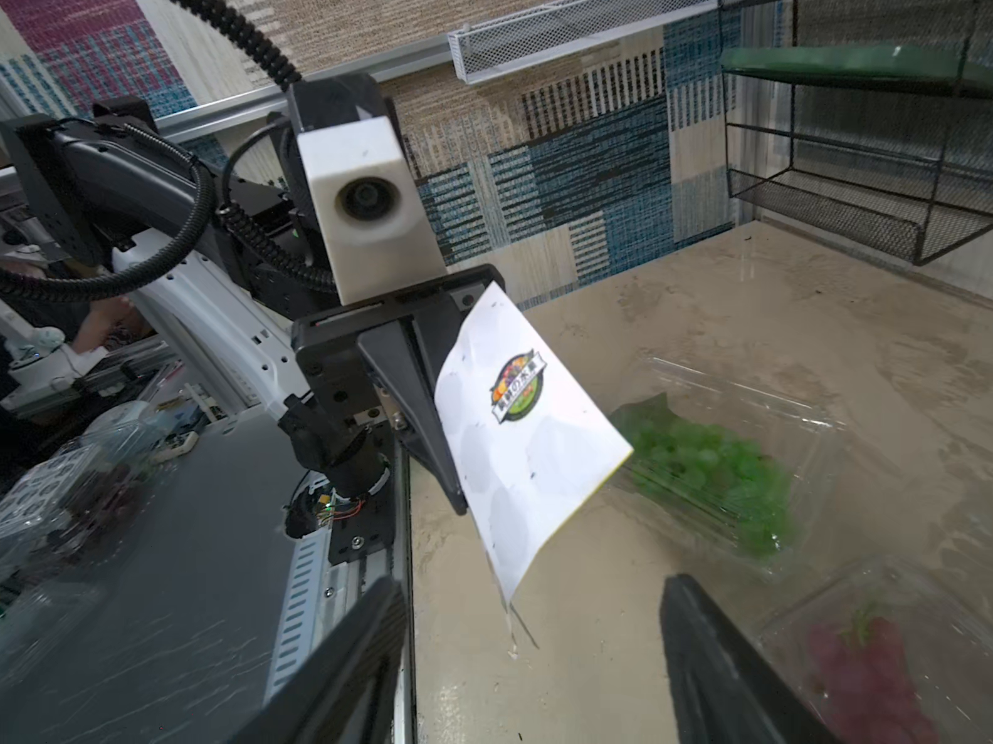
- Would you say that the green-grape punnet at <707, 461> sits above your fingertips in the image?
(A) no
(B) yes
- B
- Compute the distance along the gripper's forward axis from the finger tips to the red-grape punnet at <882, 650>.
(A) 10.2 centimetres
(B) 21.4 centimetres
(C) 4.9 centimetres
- A
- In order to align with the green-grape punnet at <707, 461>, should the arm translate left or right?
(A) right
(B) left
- A
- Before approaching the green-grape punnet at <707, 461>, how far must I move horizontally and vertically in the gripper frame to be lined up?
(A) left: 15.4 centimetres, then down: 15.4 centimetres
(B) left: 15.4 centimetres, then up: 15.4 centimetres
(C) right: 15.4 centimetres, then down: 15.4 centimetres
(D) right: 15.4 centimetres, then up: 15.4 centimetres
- C
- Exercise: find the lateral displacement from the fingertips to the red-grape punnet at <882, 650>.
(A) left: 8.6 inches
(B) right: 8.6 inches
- B
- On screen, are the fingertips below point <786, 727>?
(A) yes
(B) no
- B
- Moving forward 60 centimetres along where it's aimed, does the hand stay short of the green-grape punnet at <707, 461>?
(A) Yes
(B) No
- B
